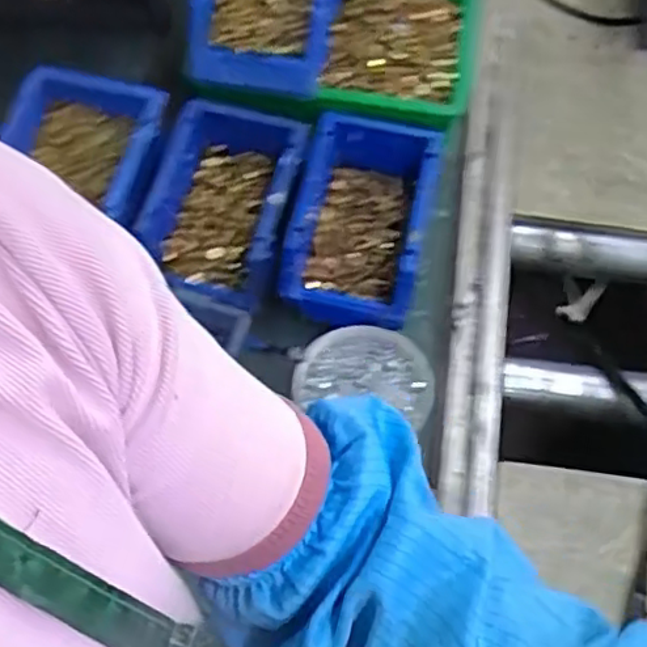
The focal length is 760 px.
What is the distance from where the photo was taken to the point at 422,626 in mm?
284

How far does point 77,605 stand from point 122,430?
54mm

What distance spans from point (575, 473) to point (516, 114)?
37.4 cm

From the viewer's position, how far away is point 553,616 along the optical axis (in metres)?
0.288

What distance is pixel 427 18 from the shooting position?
716 millimetres

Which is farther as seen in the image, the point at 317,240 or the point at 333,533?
the point at 317,240

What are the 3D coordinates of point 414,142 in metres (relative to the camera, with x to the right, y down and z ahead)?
(0.076, -0.150, 0.643)

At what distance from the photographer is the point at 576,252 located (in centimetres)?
72.7

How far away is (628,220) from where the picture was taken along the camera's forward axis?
71.4 centimetres

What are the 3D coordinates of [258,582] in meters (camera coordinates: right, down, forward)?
(-0.026, 0.104, 0.299)

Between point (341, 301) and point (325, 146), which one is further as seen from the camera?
point (325, 146)

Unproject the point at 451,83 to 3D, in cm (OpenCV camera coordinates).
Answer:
(11.3, -21.0, 68.3)

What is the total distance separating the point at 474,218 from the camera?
718mm

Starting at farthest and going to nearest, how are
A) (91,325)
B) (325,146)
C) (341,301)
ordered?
(325,146) → (341,301) → (91,325)

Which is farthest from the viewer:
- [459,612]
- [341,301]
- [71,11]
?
[71,11]

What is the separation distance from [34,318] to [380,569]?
151 millimetres

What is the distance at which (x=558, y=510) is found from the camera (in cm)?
58.8

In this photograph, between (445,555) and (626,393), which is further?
(626,393)

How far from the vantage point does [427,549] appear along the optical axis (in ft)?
0.936

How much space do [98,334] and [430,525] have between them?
0.473ft

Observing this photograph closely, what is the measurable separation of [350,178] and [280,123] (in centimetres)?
7.6

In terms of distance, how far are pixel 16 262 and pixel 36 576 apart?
0.087 m

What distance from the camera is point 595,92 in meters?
0.801
